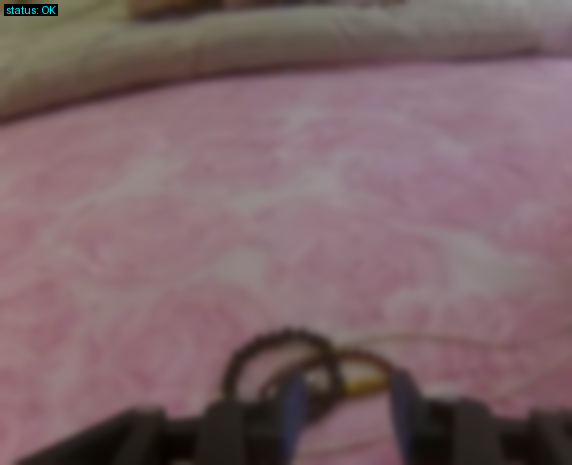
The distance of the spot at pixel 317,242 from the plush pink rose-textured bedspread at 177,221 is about 11.2 centimeters.
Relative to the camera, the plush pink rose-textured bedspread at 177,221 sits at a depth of 35.2 centimeters.
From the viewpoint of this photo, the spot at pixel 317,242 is 32.2 centimeters away.
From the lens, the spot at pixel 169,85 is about 62.0 centimeters away.
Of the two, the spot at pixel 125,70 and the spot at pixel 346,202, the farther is the spot at pixel 125,70.
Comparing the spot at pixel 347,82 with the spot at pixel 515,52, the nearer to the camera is the spot at pixel 347,82.
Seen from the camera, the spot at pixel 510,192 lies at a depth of 36.7 centimeters.
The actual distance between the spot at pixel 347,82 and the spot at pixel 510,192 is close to 30.6 centimeters.
